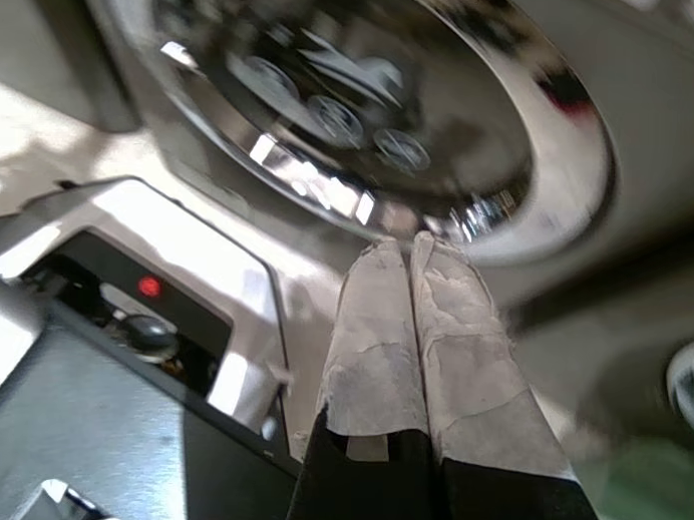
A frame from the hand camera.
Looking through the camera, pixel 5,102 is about 119.5 centimetres away.
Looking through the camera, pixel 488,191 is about 64.4 centimetres away.
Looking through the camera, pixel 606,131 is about 47.3 centimetres away.
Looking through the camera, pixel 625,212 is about 56.6 centimetres away.
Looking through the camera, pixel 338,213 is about 84.7 centimetres away.
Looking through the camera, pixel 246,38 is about 61.9 centimetres away.
